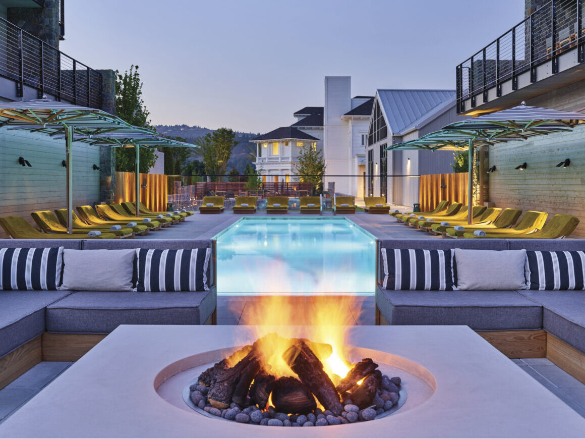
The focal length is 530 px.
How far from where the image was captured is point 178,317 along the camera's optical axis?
405 centimetres

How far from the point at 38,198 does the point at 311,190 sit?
13.2 meters

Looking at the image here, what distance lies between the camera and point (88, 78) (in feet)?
49.0

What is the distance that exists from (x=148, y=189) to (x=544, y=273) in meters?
15.6

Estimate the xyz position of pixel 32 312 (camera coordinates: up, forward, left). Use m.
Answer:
(-0.67, 3.88, 1.89)

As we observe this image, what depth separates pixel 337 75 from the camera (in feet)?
127

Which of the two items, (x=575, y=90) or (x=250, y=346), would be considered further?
(x=575, y=90)

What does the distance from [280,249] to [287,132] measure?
32.2m

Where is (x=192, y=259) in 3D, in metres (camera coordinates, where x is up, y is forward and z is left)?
(-0.35, 4.66, 0.87)

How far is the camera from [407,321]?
411cm

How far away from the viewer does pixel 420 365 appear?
2582mm

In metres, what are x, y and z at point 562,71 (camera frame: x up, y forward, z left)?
(2.68, 9.70, -4.90)

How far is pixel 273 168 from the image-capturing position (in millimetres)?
43875

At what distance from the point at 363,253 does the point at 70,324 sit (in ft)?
23.7

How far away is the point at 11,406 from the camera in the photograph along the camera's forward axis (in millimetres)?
3277

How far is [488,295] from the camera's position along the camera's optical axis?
4.39m

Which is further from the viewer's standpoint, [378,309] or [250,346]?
[378,309]

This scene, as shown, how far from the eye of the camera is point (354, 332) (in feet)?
10.2

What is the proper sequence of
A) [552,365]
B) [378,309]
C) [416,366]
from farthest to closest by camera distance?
1. [378,309]
2. [552,365]
3. [416,366]

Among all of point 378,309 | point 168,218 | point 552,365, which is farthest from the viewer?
point 168,218

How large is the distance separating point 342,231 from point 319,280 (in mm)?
7603

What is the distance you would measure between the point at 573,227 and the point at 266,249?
5771 millimetres

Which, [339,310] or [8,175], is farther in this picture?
[8,175]
